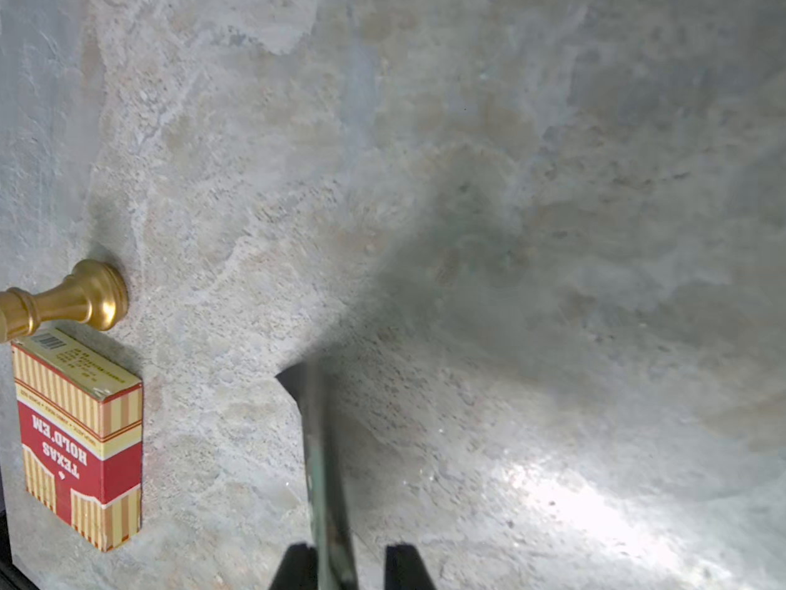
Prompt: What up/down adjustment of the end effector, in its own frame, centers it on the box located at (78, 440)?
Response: 1.7 inches down.

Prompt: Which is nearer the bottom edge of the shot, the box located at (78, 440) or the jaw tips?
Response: The jaw tips.

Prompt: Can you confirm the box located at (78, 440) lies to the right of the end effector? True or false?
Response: False.

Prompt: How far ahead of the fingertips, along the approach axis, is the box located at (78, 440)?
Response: Around 3.6 inches.

